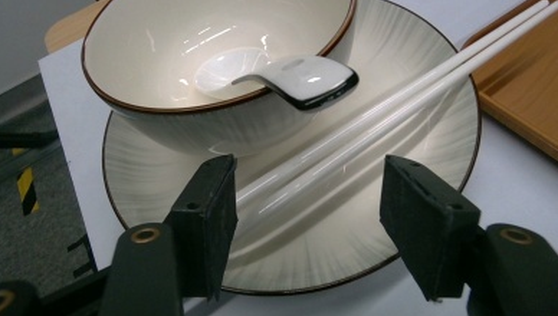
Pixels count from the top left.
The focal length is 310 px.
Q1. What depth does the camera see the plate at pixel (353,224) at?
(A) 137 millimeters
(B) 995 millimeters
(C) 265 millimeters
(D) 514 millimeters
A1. A

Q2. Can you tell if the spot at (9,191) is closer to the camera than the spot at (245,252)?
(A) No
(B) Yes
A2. A

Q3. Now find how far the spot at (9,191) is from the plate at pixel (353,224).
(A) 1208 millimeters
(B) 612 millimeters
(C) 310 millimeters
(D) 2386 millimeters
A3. A

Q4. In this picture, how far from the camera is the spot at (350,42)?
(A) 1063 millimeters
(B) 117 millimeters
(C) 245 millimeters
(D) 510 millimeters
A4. B

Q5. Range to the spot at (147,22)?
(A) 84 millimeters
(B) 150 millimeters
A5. B

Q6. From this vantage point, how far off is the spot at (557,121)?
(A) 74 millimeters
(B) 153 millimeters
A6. B

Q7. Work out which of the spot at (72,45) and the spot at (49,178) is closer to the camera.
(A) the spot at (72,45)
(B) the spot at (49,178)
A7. A

